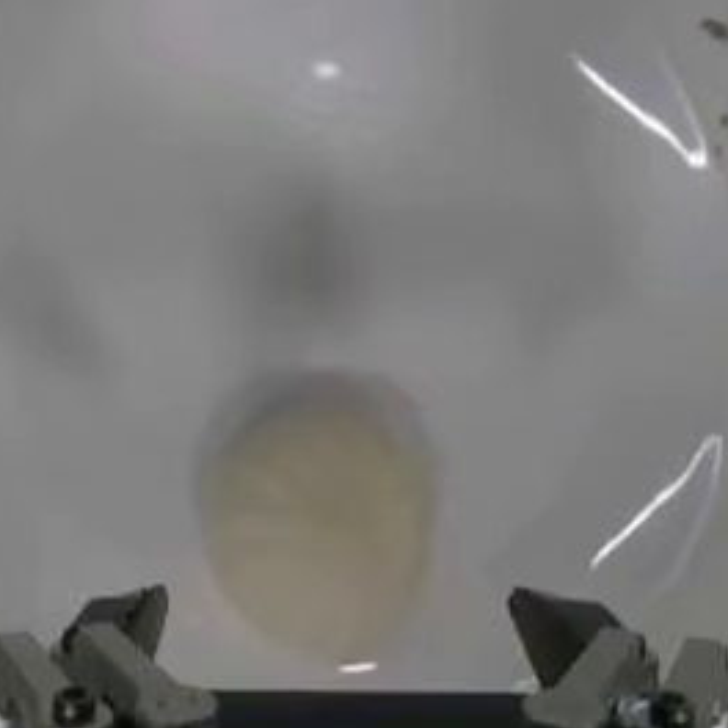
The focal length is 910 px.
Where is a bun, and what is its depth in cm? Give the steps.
Position in the image: (318, 528)
Endpoints: (265, 633), (377, 381)
Apparent size = √((377 − 265)² + (633 − 381)²) = 276 px
Physical size ≈ 9.9 cm
Distance from the camera = focal length × physical size ÷ apparent size = 910 × 9.9 ÷ 276 = 32.6 cm
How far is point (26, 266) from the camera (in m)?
0.310
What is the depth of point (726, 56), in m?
0.367
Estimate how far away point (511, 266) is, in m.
0.345
